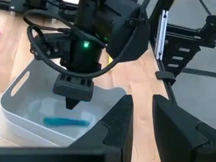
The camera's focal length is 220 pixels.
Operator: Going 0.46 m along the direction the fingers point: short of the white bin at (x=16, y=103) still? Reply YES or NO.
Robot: NO
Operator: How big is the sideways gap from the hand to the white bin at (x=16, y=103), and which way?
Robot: Around 208 mm left.
